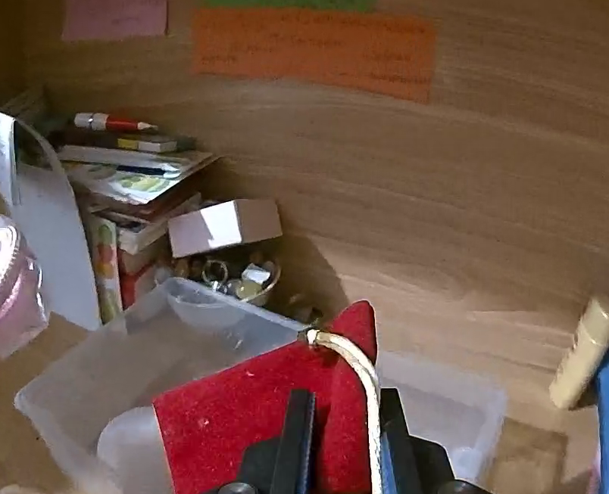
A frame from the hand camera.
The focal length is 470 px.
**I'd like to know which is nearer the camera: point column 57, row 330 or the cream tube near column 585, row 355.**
The cream tube near column 585, row 355.

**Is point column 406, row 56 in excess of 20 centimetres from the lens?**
Yep.

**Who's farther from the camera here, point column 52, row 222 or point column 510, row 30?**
Point column 52, row 222.

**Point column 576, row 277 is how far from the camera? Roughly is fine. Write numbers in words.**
Thirty-three centimetres.

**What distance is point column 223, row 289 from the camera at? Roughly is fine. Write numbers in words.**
Thirty-seven centimetres.

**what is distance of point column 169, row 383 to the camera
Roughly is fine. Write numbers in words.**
Thirty-five centimetres.

